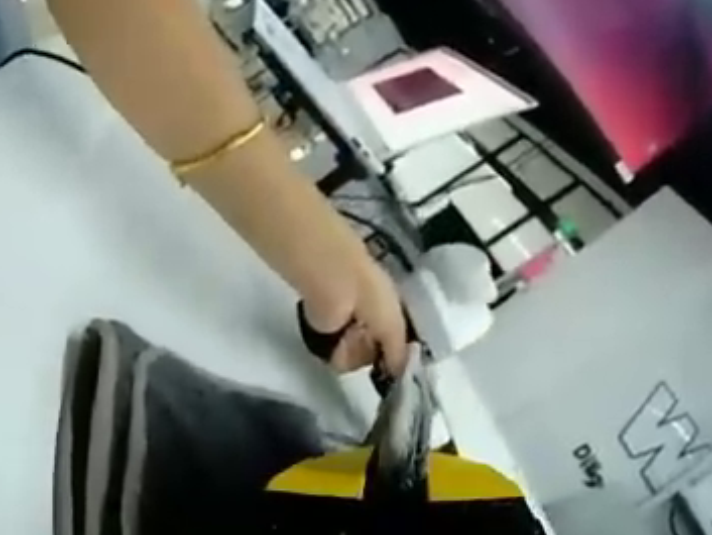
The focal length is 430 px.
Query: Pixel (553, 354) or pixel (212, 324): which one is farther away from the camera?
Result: Pixel (553, 354)
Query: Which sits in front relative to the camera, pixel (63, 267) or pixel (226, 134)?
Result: Pixel (63, 267)
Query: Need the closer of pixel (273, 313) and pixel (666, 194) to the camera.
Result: Pixel (273, 313)
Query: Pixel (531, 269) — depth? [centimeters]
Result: 274.1 cm
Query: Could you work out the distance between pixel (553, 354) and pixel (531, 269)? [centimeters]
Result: 59.9 cm
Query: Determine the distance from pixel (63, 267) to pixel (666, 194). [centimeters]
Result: 340.2 cm
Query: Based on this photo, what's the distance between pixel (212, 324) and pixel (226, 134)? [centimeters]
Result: 11.8 cm
